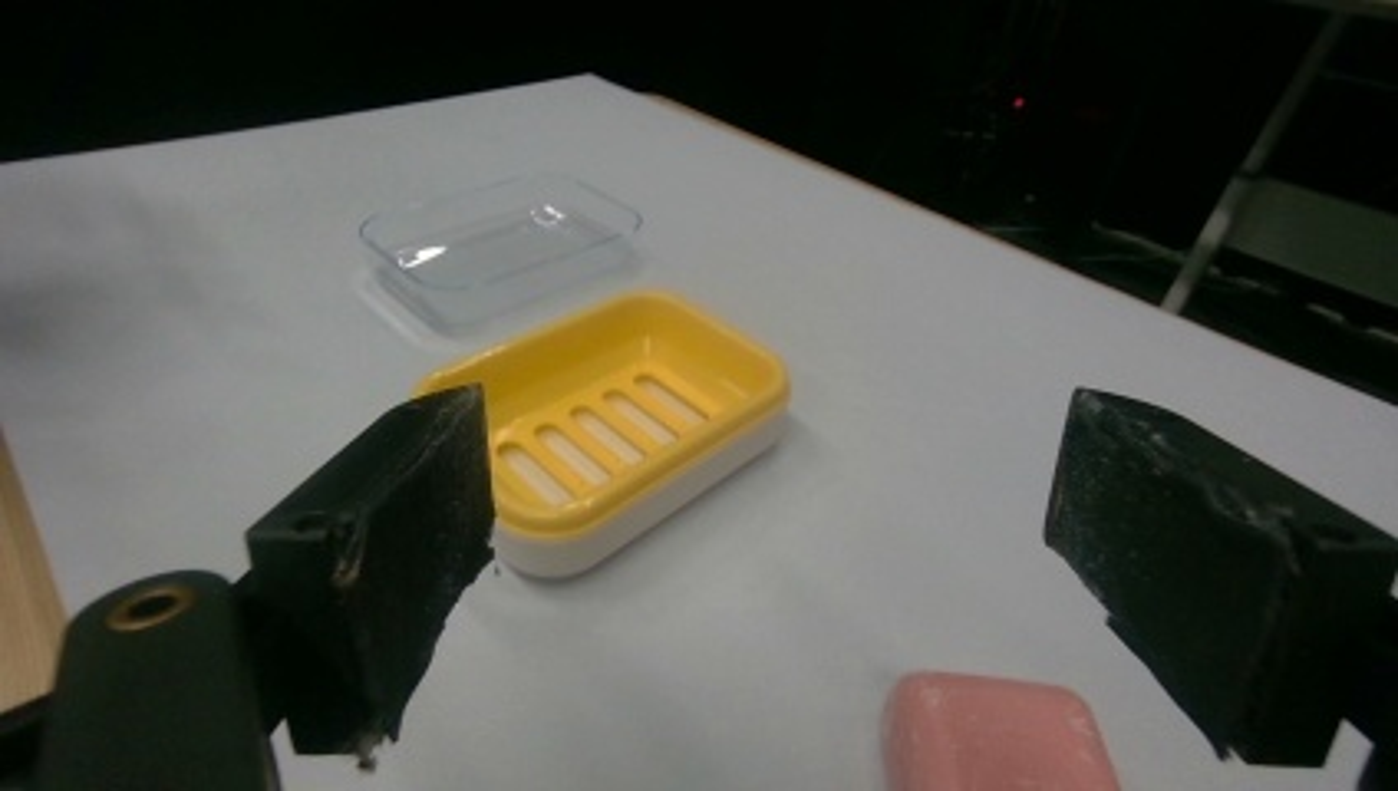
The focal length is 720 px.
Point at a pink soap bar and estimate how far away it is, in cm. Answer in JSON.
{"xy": [984, 733], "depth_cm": 18.0}
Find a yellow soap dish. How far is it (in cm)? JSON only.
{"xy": [638, 397], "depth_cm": 30.3}
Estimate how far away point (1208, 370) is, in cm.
37.0
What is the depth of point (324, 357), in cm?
33.0
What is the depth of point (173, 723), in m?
0.05
